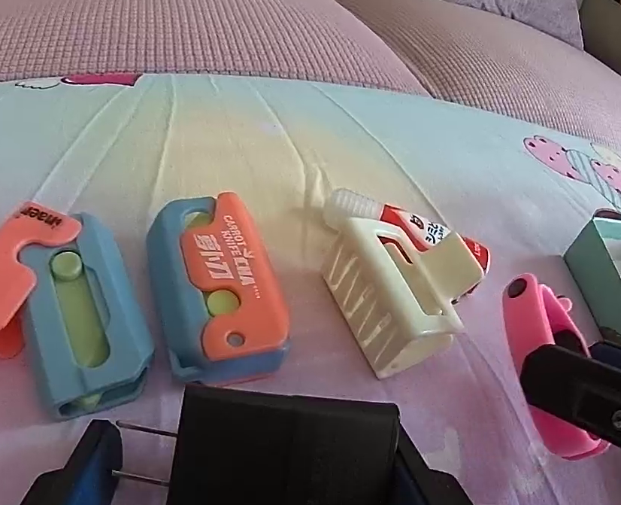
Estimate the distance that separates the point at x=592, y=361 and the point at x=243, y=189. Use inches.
approx 6.1 in
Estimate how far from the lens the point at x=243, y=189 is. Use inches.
Its depth is about 8.0 in.
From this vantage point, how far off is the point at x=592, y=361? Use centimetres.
Estimated at 11.0 cm.
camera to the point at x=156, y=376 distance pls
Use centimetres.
I'd say 13.6 cm.
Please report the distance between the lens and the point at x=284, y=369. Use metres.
The camera is 0.150 m from the point at x=284, y=369.
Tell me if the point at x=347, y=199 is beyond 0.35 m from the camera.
No.
